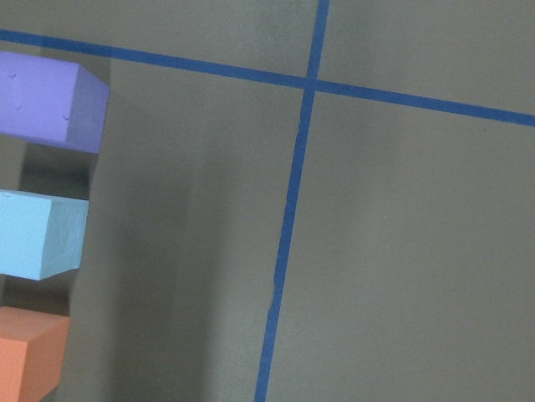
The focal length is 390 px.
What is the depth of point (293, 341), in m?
0.35
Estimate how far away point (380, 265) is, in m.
0.35
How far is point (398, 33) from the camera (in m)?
0.35
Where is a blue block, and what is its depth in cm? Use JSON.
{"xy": [42, 226], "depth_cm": 27.6}
